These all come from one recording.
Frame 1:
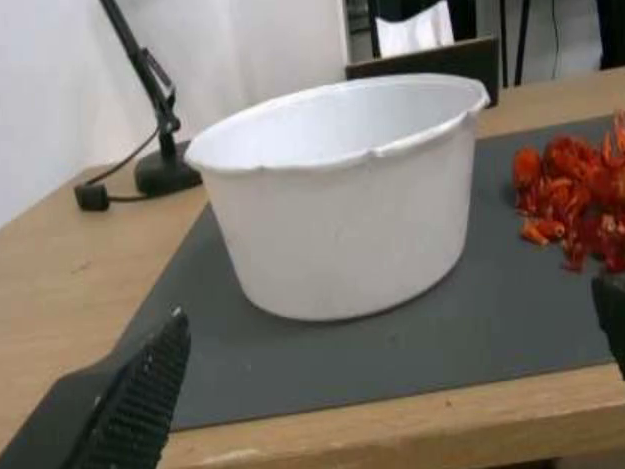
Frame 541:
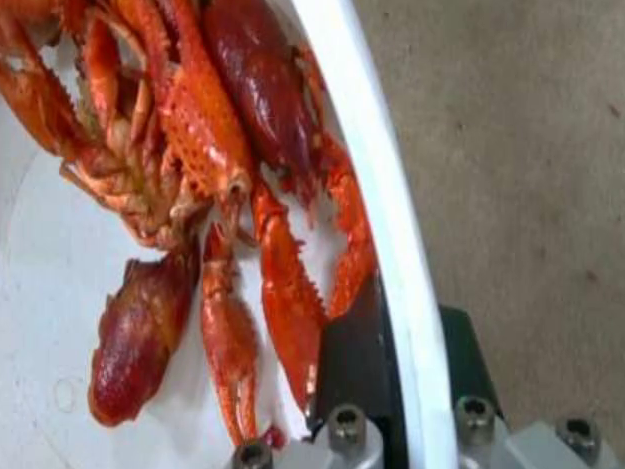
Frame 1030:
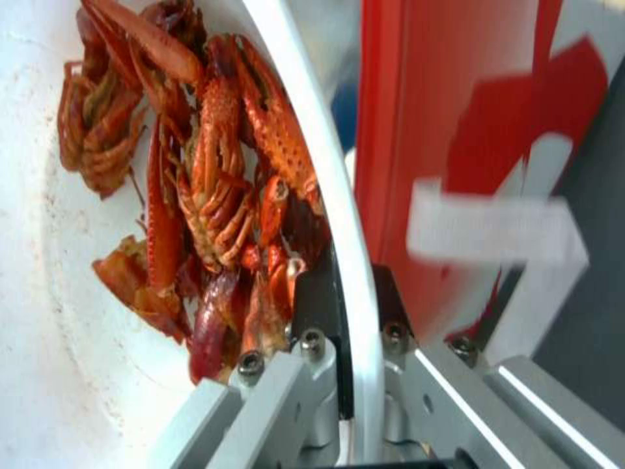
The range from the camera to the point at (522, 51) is 21.7 centimeters.
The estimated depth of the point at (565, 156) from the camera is 29.8 centimeters.
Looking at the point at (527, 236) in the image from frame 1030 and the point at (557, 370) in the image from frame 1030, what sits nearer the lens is the point at (527, 236) in the image from frame 1030.
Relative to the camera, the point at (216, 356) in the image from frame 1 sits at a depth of 33.2 centimeters.
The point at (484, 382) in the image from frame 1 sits 26.1 centimeters from the camera.
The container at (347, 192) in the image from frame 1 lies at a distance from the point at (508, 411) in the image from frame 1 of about 13.1 centimeters.
